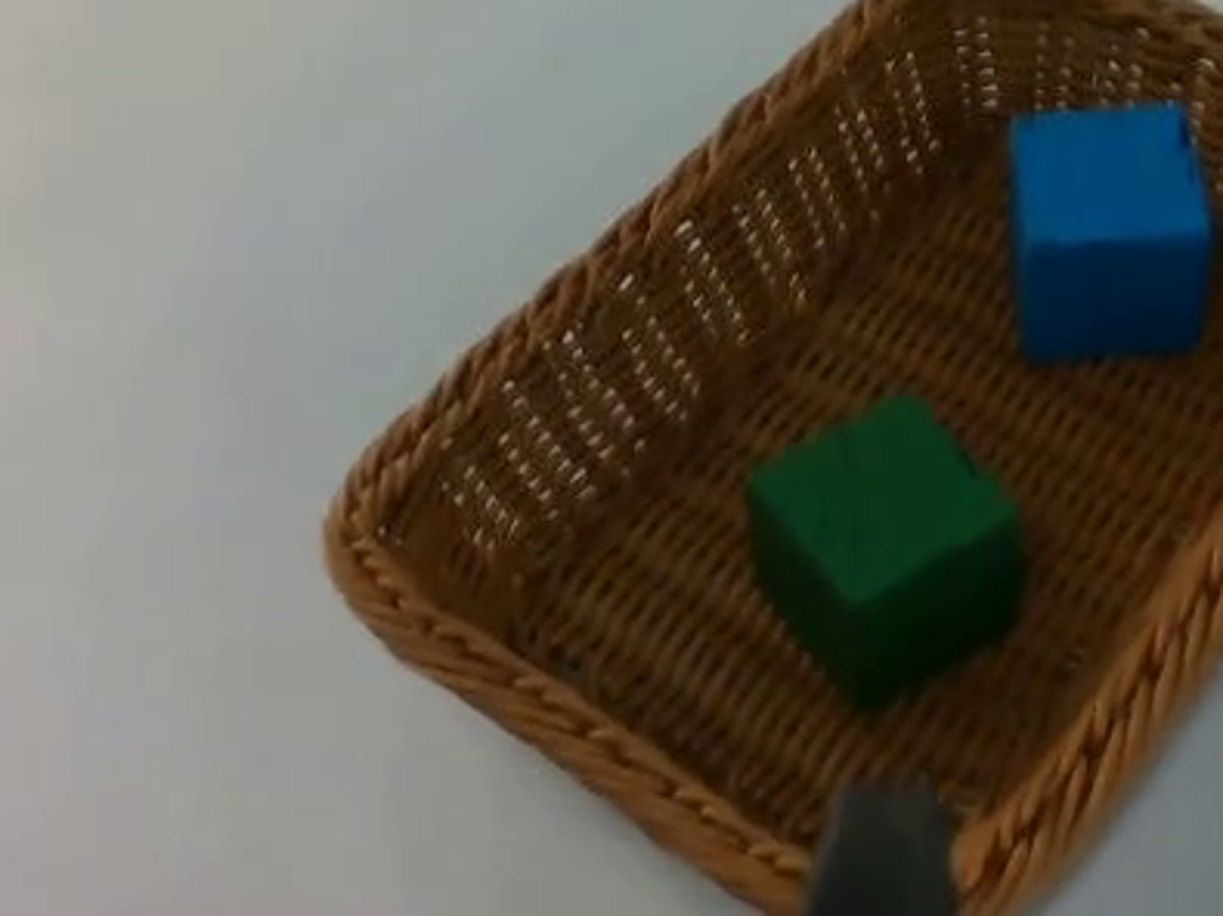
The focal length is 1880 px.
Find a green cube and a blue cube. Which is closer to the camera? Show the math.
Green cube: pixel (883, 540), depth ~ 44.1 cm
Blue cube: pixel (1109, 205), depth ~ 50.5 cm
Comparison: 44.1 < 50.5
Answer: green cube
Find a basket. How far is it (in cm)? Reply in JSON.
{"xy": [537, 540], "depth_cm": 50.2}
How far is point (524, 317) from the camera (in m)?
0.491
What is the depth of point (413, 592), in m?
0.435
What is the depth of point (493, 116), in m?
0.638
